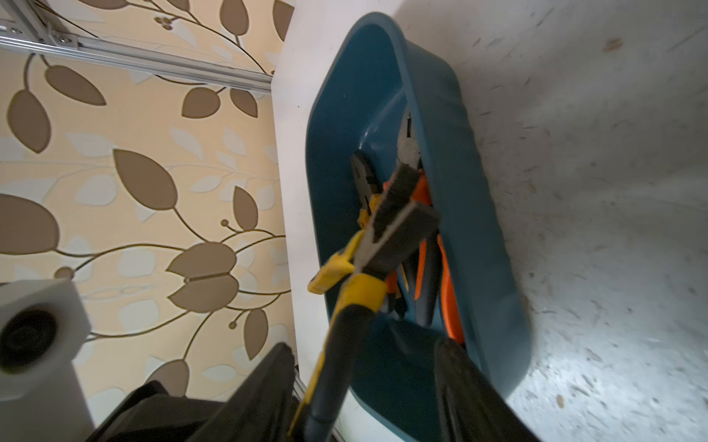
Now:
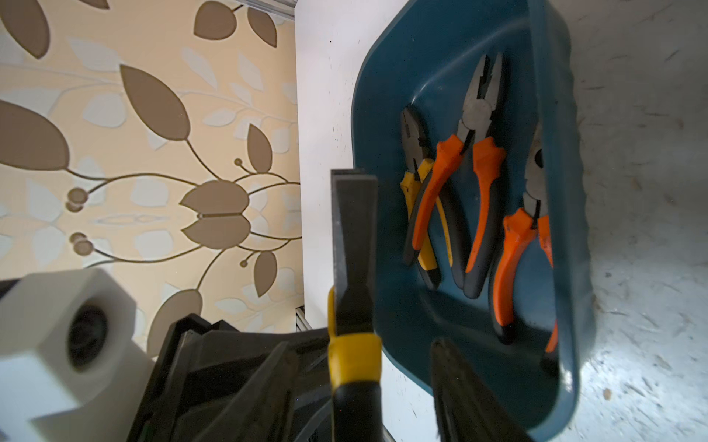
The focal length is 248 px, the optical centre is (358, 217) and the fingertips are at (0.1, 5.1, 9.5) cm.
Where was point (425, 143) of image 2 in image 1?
[373, 181]
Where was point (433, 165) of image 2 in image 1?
[379, 198]
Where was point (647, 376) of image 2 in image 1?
[585, 373]
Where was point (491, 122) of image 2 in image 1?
[420, 156]
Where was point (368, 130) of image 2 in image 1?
[324, 176]
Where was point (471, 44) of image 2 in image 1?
[394, 93]
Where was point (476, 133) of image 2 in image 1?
[410, 166]
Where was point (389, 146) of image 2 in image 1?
[343, 188]
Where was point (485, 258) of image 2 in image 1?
[433, 279]
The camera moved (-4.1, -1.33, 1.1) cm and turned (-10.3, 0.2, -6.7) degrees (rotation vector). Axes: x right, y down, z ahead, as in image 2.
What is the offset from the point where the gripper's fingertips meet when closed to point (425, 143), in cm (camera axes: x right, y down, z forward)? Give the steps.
Match in image 1: (373, 181)
Lens distortion: small
Without the rotation = (373, 181) rotated by (10.3, -0.2, 6.7) degrees = (380, 136)
Parallax in x = 380 − 425 = -45 px
Pixels from centre = 380 − 358 = 22 px
Depth = (focal length × move right − pixels from centre × move ahead) / parallax = (248 × (-4.1) − 22 × 1.1) / (-45) = (-1016.8 − 24.2) / (-45) = -1041 / (-45) = 23.1 cm
Right of the camera ≈ 6.3 cm
Down from the camera ≈ -6.4 cm
From the fingertips = (right, down, depth) − fingertips = (6.3, -6.4, 23.1) − (0.1, 5.1, 9.5) = (6.2, -11.5, 13.6) cm
If I closed now, would that point be between the fingertips? no
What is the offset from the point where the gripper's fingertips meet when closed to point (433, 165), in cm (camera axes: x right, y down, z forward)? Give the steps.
Match in image 1: (379, 198)
Lens distortion: small
Without the rotation = (379, 198) rotated by (10.3, -0.2, 6.7) degrees = (384, 155)
Parallax in x = 384 − 433 = -49 px
Pixels from centre = 384 − 358 = 26 px
Depth = (focal length × move right − pixels from centre × move ahead) / parallax = (248 × (-4.1) − 26 × 1.1) / (-49) = (-1016.8 − 28.6) / (-49) = -1045.4 / (-49) = 21.3 cm
Right of the camera ≈ 6.4 cm
Down from the camera ≈ -4.2 cm
From the fingertips = (right, down, depth) − fingertips = (6.4, -4.2, 21.3) − (0.1, 5.1, 9.5) = (6.3, -9.3, 11.8) cm
If I closed now, would that point be between the fingertips? no
